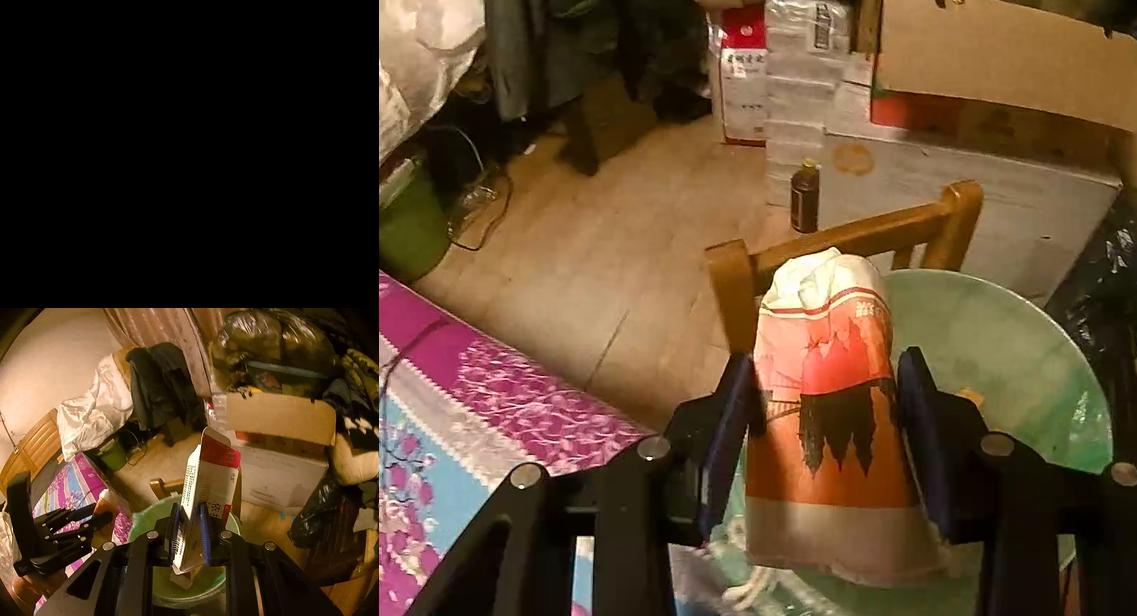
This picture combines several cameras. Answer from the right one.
- Could you check which is nearer to the camera, the green-lined bin @ column 1025, row 358 or the crumpled orange-and-white paper cup @ column 831, row 416?
- the crumpled orange-and-white paper cup
- Compared to the spot at column 1013, row 471, how much farther from the lens is the spot at column 850, row 544 (inches)?
- about 0.9 in
- The spot at column 708, row 361 is how far from the camera (inches)?
- about 35.5 in
- What's the distance from my viewpoint to the spot at column 656, row 482 (inches)?
- about 3.0 in
- Estimate depth: the spot at column 715, row 200. Report lengths in inches.
- about 46.2 in
- Which has the larger distance to the camera, the spot at column 992, row 321 or the spot at column 713, row 122?
- the spot at column 713, row 122
- What is the distance between the green-lined bin @ column 1025, row 358 and the crumpled orange-and-white paper cup @ column 831, row 416, measured point to point (inches)?
- about 10.6 in
